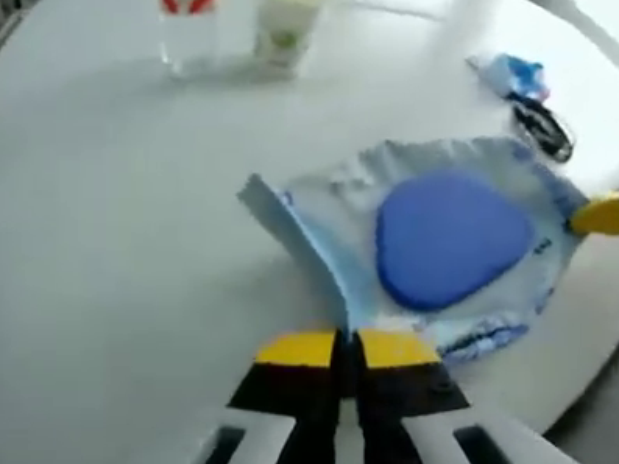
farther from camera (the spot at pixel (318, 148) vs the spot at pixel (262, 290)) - The spot at pixel (318, 148)
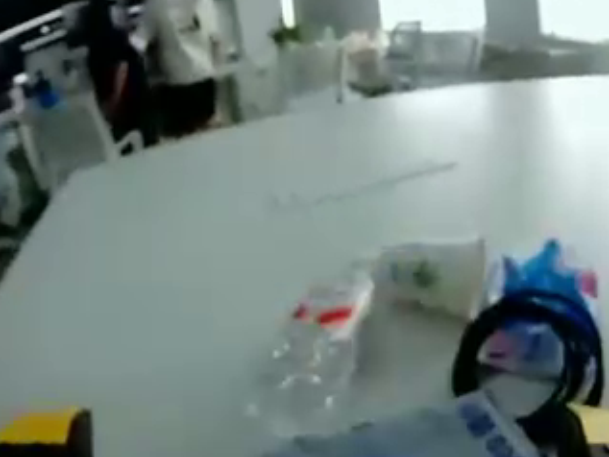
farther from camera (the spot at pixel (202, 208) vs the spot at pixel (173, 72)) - The spot at pixel (173, 72)
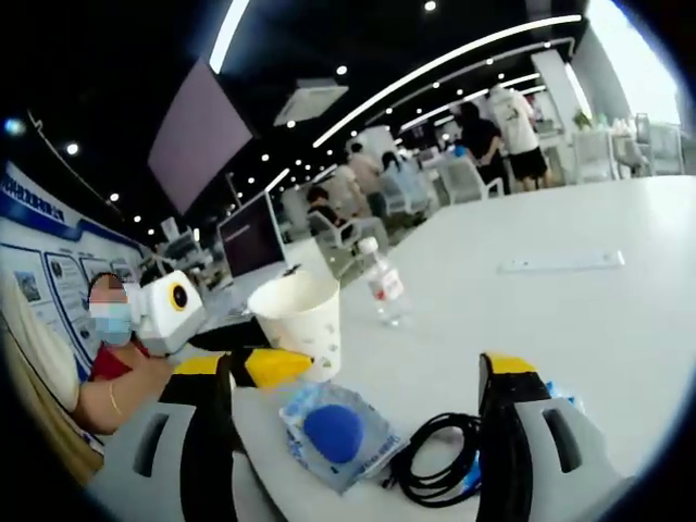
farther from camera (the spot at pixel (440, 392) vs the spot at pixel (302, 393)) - The spot at pixel (302, 393)
